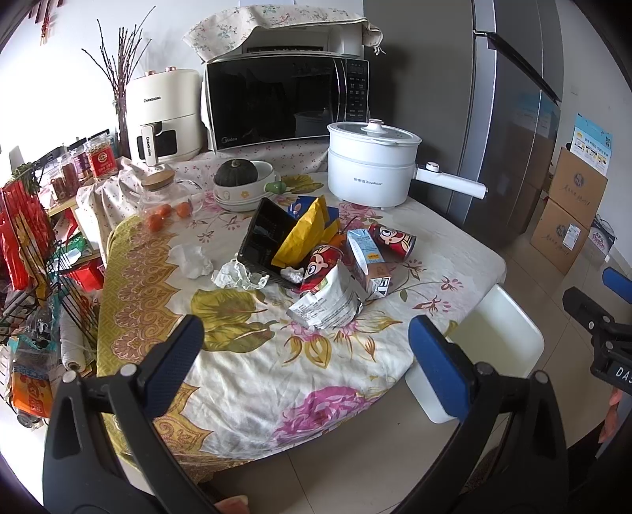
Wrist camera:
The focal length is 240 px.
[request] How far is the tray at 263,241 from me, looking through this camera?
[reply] approx. 0.345 metres
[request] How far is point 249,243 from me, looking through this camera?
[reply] approx. 0.326 metres
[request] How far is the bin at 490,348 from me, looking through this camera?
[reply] approx. 0.429 metres
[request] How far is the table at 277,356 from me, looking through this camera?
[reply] approx. 0.283 metres
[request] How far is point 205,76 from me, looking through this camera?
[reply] approx. 0.437 metres
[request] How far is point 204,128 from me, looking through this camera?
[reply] approx. 0.641 metres
